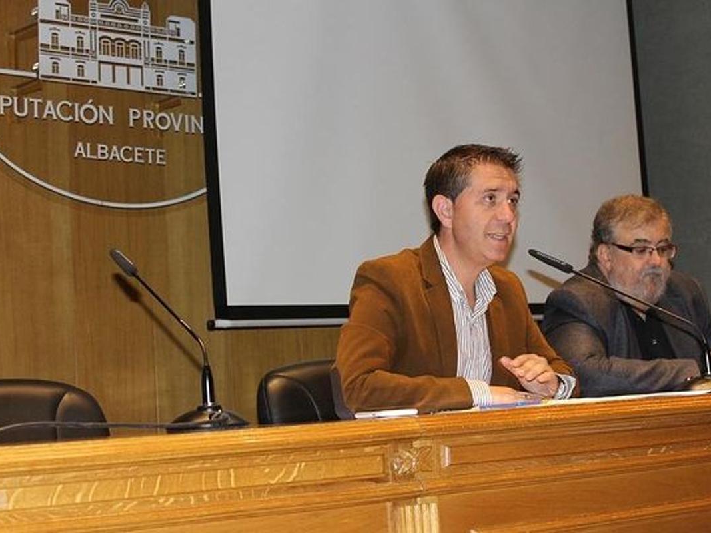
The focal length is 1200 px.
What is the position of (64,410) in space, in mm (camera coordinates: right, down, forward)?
(-599, 297, 2472)

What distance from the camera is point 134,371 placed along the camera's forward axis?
3.86m

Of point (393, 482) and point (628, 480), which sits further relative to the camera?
point (628, 480)

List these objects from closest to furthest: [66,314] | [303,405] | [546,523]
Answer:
[546,523] < [303,405] < [66,314]

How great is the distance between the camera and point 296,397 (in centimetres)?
283

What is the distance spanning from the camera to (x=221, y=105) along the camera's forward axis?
3.86 metres

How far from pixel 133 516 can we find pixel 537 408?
0.84 meters

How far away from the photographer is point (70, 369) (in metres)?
3.72

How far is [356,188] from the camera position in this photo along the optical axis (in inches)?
164

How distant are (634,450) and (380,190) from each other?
213 centimetres

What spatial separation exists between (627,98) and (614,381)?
2102mm

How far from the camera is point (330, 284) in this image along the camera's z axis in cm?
409

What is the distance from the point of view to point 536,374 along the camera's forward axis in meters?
2.73

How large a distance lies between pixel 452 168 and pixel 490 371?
54cm

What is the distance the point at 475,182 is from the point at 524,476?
4.05ft

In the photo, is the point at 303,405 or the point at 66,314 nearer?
the point at 303,405

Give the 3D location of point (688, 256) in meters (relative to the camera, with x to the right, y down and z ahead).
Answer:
(1.40, -0.04, 5.05)

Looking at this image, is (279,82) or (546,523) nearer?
(546,523)

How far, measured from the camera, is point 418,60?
4.40 m

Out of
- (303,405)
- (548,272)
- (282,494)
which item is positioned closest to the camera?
(282,494)

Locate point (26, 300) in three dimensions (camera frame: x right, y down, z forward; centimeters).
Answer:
(-100, 10, 364)

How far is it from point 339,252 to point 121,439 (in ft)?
8.40

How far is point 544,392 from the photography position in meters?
2.78
